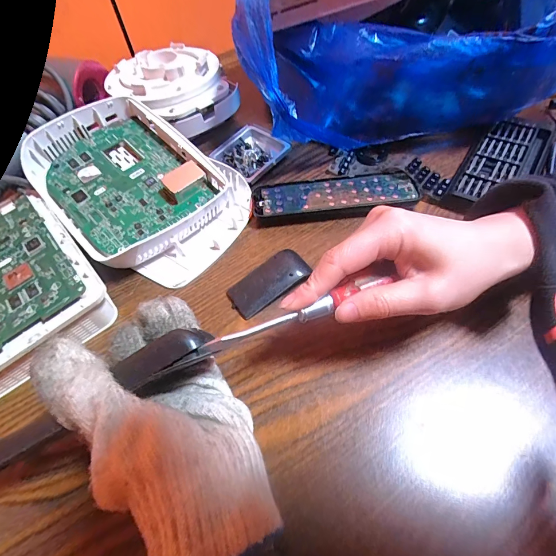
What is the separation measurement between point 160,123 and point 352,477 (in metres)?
0.35

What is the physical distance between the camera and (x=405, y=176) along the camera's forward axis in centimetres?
32.8

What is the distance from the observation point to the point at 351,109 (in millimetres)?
363

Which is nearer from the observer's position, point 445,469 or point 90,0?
point 445,469

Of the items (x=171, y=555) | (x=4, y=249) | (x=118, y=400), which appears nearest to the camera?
(x=171, y=555)

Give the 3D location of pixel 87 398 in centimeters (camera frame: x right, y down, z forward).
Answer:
(-8.9, 5.6, 15.9)

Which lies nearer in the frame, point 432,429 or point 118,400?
point 118,400

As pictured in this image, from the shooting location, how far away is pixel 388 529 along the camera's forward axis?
18.5 cm

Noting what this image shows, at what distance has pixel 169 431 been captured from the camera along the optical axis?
6.29 inches

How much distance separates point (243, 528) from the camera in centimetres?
14.7

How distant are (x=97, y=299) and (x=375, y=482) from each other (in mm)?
225

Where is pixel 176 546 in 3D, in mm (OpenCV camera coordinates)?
(-41, 110, 139)

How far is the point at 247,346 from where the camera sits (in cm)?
25.6

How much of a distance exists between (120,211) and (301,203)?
16.8cm

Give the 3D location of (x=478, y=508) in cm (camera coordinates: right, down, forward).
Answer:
(11.2, 12.8, 19.0)

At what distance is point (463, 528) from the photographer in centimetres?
18.4

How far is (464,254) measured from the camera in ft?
0.61

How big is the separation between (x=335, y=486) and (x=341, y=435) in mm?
29

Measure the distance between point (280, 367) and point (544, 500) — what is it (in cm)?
16.8

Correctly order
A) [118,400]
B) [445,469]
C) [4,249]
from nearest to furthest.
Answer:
[118,400] → [445,469] → [4,249]

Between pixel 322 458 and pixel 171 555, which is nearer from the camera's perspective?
pixel 171 555

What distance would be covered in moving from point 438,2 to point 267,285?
1.322ft

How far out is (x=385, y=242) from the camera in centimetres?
18.3
